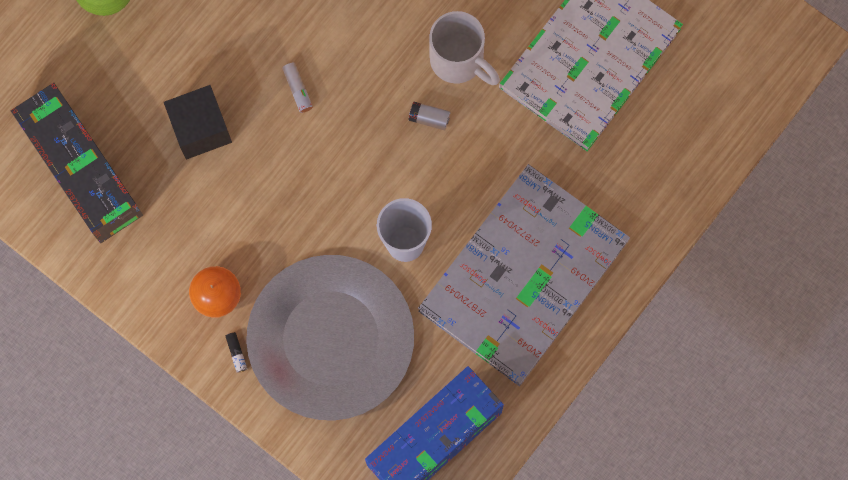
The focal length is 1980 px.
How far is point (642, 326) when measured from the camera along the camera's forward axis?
10.871ft

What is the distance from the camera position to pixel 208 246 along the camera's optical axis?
8.363 ft

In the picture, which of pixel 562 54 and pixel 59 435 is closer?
pixel 562 54

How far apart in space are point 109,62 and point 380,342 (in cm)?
51.9

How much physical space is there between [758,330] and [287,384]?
109.4cm

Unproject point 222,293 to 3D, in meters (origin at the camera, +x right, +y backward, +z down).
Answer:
(-0.253, -2.477, 0.067)

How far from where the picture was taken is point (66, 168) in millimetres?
2504

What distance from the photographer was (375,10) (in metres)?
2.615

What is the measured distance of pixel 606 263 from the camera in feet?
8.253

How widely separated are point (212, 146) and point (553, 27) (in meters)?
0.471

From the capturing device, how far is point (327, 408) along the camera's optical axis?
249.1 cm

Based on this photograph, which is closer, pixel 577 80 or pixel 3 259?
pixel 577 80

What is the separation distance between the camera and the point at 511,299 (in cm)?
250.7

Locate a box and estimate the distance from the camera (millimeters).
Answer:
(437,430), 2405 millimeters

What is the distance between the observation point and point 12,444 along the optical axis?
3.279 metres

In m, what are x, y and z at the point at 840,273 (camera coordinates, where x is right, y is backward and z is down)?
(0.702, -3.330, 0.056)

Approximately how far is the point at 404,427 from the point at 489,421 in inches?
4.61
